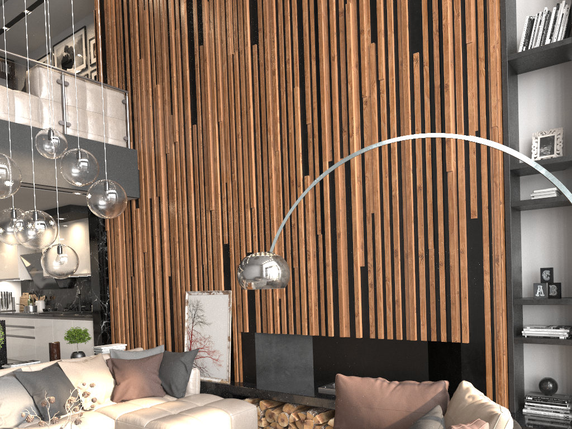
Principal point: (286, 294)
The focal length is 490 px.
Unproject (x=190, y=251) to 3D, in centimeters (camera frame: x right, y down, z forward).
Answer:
(-111, -49, 568)

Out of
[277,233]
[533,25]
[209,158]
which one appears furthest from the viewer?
[209,158]

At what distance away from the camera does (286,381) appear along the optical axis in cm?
521

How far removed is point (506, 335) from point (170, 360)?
3.30 meters

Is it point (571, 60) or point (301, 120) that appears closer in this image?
point (571, 60)

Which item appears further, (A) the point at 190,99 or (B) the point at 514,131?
(A) the point at 190,99

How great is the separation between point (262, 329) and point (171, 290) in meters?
1.47

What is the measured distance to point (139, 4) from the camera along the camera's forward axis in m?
6.02

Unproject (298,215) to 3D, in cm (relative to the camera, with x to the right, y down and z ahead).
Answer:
(12, -76, 469)

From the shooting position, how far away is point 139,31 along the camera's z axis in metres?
6.07

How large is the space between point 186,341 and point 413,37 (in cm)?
381

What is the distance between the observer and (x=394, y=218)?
410 centimetres

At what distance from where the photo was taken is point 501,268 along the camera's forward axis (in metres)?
3.71

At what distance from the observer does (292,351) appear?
5.21m

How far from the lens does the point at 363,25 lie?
13.8 ft

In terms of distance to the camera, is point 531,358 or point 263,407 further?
point 263,407

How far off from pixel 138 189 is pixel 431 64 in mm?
3819

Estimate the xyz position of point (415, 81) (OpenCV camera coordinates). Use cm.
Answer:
(105, -172, 395)

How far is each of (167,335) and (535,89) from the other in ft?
14.8

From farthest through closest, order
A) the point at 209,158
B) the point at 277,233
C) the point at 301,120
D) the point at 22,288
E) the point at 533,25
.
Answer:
the point at 22,288, the point at 209,158, the point at 301,120, the point at 533,25, the point at 277,233

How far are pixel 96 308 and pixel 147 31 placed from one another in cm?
357

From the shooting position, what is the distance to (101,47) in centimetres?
656

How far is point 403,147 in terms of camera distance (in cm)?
404
